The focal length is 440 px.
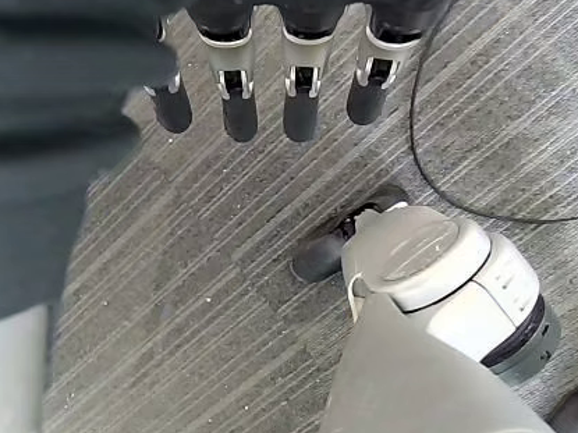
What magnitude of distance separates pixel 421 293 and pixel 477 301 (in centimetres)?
3.2

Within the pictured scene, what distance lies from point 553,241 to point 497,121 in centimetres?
16.9

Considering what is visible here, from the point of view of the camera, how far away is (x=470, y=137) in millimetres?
582

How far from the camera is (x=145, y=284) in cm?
69.4

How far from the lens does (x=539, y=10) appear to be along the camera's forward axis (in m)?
0.55

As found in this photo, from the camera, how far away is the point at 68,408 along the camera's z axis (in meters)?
0.76

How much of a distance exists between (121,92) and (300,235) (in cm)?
57.9

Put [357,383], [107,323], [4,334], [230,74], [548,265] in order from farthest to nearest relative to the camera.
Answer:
[107,323], [548,265], [357,383], [230,74], [4,334]

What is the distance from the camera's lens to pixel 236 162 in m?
0.63

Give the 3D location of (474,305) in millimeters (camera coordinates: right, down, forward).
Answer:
(109, 53, 274)

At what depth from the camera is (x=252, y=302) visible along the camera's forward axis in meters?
0.67

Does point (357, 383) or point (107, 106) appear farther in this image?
point (357, 383)

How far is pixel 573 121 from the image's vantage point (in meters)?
0.56

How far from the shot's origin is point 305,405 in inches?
26.84

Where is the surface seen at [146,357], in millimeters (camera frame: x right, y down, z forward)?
(-231, 228, 717)

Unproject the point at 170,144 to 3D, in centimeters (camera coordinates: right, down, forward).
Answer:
(-17.8, -10.7, 64.5)

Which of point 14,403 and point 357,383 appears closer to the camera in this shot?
point 14,403

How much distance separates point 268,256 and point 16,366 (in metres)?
0.59

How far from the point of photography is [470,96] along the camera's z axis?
0.57 m

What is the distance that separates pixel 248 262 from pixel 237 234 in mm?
45

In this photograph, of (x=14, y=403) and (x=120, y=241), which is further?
(x=120, y=241)

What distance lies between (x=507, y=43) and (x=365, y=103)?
466 millimetres

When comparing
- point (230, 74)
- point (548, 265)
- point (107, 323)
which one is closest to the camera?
point (230, 74)
